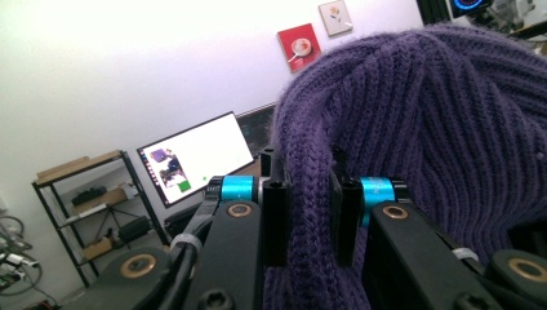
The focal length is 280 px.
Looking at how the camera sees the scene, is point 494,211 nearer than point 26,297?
Yes

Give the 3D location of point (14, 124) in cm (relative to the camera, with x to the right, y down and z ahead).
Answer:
(-230.6, -26.1, 248.1)

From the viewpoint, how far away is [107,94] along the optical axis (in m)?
2.704

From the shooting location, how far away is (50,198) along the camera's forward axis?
8.379ft

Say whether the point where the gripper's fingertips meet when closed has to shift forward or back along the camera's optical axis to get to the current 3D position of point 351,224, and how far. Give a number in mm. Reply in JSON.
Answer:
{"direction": "back", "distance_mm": 28}

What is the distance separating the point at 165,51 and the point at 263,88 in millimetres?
1102

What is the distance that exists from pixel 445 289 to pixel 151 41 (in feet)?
10.671

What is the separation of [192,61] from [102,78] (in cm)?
88.0

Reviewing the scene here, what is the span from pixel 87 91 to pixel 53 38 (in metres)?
0.536

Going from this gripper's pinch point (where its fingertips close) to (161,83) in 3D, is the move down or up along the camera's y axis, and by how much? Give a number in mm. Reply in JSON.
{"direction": "up", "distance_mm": 731}

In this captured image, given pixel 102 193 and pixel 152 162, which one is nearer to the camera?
pixel 152 162

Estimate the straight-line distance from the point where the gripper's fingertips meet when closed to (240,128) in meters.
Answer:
1.718

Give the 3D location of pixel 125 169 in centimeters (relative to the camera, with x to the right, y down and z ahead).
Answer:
(-146.5, 15.9, 277.8)

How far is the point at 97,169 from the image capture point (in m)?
2.707

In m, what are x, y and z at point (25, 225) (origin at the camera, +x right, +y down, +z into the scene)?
(-2.228, 0.644, 2.497)

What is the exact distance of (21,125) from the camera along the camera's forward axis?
8.189 feet

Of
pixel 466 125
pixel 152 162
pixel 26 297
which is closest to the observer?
pixel 466 125

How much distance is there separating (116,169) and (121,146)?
0.236m

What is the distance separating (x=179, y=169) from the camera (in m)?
1.596

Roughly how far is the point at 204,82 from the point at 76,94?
3.943 feet

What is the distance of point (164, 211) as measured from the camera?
2845mm

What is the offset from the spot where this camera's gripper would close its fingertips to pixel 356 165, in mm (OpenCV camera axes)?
(29, -1, 18)

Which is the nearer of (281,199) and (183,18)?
(281,199)

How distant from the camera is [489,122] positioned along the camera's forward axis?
0.127m

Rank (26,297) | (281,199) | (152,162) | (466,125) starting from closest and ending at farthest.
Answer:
1. (281,199)
2. (466,125)
3. (152,162)
4. (26,297)

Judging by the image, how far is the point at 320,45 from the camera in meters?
3.440

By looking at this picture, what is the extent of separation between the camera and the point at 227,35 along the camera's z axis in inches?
120.67
